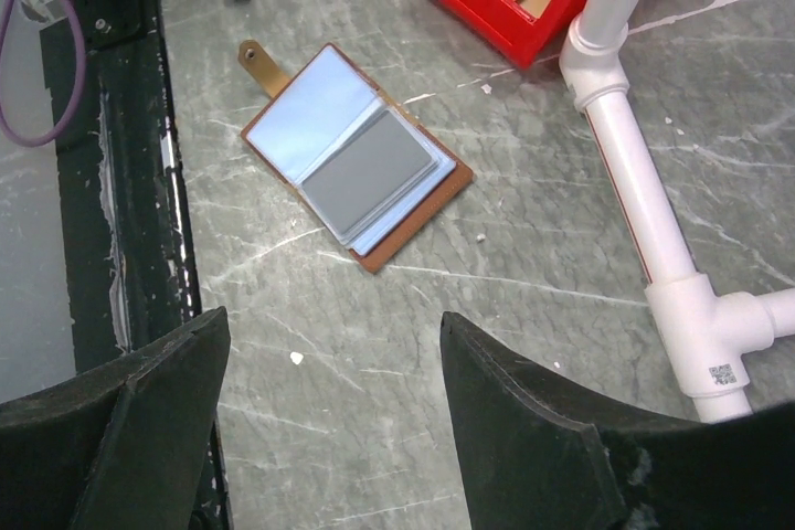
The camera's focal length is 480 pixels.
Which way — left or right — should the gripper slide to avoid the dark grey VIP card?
left
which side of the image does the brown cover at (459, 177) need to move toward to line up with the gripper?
left
